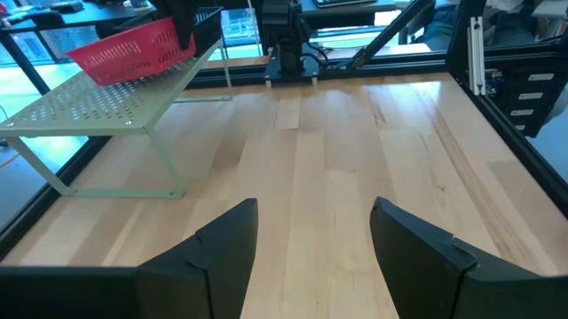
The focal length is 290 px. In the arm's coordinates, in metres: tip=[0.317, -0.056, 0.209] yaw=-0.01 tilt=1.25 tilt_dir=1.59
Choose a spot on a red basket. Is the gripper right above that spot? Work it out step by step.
Red basket: pixel (137, 53)
Spot straight below the gripper: below the picture
Offset right in the picture ≈ -0.208 m
Offset up in the picture ≈ 0.304 m
Picture right, in the arm's axes = (cos(yaw), sin(yaw)) = (cos(-0.01), sin(-0.01)) = (1.000, -0.010)
Picture up, in the arm's axes = (-sin(yaw), cos(yaw)) = (0.010, 1.000)
Move = offset right · picture right + offset up · picture up = -0.208 · (1.000, -0.010) + 0.304 · (0.010, 1.000) = (-0.205, 0.306) m
Target = tip + move = (0.317, -0.056) + (-0.205, 0.306) = (0.112, 0.250) m
Length of the move = √((-0.205)² + 0.306²) = 0.368 m
Lined up (within 0.02 m)? 0.368 ≥ 0.02, so no
